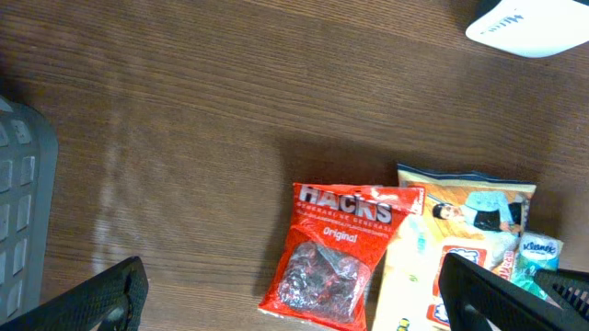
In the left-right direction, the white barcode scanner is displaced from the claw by 19.8 centimetres right.
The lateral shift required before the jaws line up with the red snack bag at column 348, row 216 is 4.9 centimetres right.
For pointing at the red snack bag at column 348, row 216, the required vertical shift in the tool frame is down.
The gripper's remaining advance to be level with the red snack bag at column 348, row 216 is 15.6 centimetres.
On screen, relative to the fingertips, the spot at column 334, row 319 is lower.
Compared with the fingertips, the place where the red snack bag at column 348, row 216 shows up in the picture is higher.
